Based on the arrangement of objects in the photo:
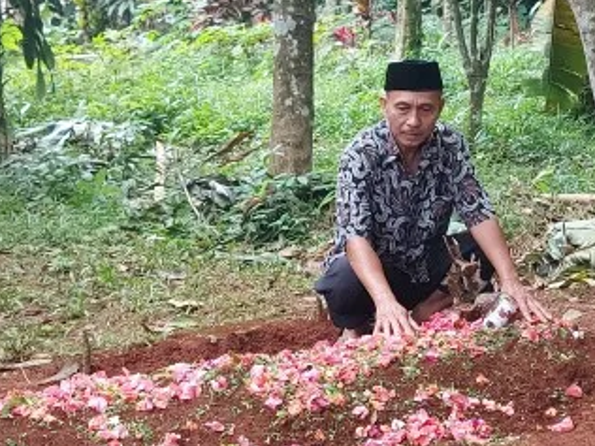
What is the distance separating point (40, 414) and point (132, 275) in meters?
3.30

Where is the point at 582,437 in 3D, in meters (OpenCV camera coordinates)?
(0.85, 0.64, 3.86)

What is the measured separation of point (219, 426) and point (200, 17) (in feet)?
48.0

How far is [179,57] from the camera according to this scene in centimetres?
1580

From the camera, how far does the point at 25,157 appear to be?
10127 mm

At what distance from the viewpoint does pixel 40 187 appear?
366 inches

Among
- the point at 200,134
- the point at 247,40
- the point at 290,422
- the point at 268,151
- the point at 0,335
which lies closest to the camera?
the point at 290,422

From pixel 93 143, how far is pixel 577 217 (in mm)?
4479

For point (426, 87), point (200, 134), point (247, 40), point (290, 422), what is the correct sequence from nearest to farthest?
point (290, 422)
point (426, 87)
point (200, 134)
point (247, 40)

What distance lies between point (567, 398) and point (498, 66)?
9.54 meters

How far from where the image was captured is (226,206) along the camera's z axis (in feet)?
27.6

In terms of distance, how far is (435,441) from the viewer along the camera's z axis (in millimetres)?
3902

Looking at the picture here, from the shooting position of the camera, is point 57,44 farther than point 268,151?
Yes

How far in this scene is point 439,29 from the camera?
1669 centimetres

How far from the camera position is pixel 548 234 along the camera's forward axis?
23.5 feet

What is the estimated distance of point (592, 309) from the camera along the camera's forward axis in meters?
5.56

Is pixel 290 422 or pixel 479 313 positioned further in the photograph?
pixel 479 313

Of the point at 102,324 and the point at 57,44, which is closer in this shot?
the point at 102,324

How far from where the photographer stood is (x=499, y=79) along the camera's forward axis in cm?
1270

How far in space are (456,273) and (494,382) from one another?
4.30ft

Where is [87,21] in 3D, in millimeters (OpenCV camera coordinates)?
(-2903, -2797, 18439)

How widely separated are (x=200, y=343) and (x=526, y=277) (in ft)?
6.29

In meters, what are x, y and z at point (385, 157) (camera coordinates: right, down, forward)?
(0.34, -0.26, 5.11)
